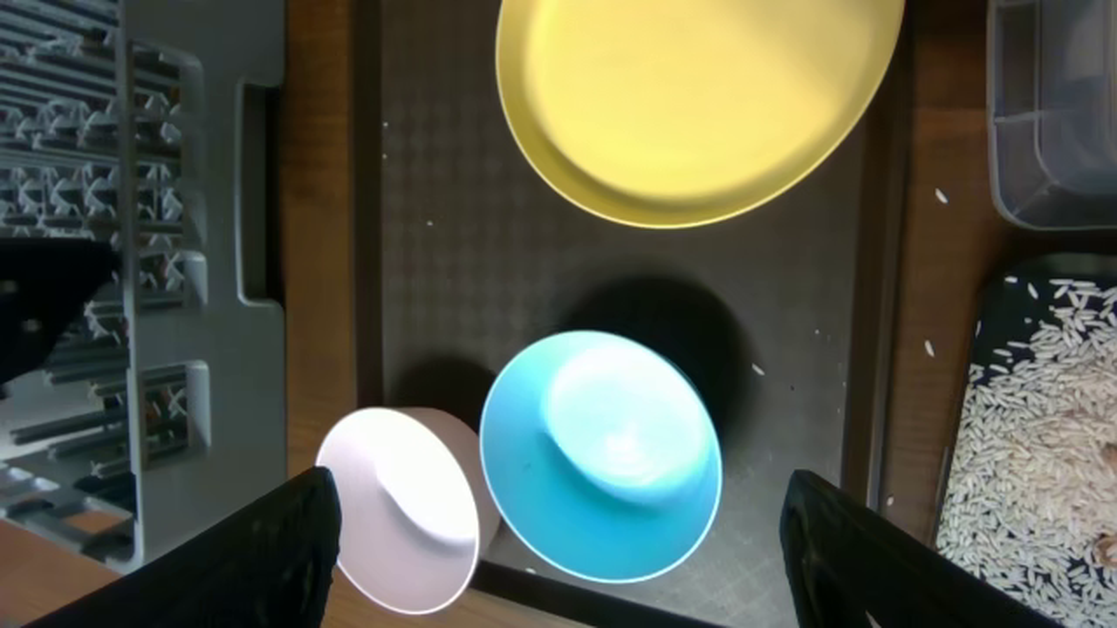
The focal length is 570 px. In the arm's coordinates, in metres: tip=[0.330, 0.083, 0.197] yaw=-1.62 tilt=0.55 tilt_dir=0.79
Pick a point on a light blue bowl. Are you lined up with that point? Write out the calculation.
Light blue bowl: pixel (599, 438)
Going straight down, the gripper lands at: (726, 356)
Gap right in the picture ≈ -0.067 m
Gap up in the picture ≈ -0.050 m
Picture right, in the arm's axes = (cos(yaw), sin(yaw)) = (cos(-1.62), sin(-1.62)) = (-0.049, -0.999)
Picture up, in the arm's axes = (-sin(yaw), cos(yaw)) = (0.999, -0.049)
Move = gap right · picture right + gap up · picture up = -0.067 · (-0.049, -0.999) + (-0.050) · (0.999, -0.049) = (-0.047, 0.069) m
Target = tip + move = (0.330, 0.083) + (-0.047, 0.069) = (0.283, 0.152) m
Distance to move = √((-0.047)² + 0.069²) = 0.083 m
Lined up (within 0.02 m)? 0.083 ≥ 0.02, so no
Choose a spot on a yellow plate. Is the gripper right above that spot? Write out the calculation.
Yellow plate: pixel (685, 102)
Going straight down, the gripper lands at: (726, 356)
Gap right in the picture ≈ -0.022 m
Gap up in the picture ≈ 0.124 m
Picture right, in the arm's axes = (cos(yaw), sin(yaw)) = (cos(-1.62), sin(-1.62)) = (-0.049, -0.999)
Picture up, in the arm's axes = (-sin(yaw), cos(yaw)) = (0.999, -0.049)
Move = gap right · picture right + gap up · picture up = -0.022 · (-0.049, -0.999) + 0.124 · (0.999, -0.049) = (0.125, 0.016) m
Target = tip + move = (0.330, 0.083) + (0.125, 0.016) = (0.455, 0.099) m
Distance to move = √(0.125² + 0.016²) = 0.126 m
Lined up (within 0.02 m)? 0.126 ≥ 0.02, so no
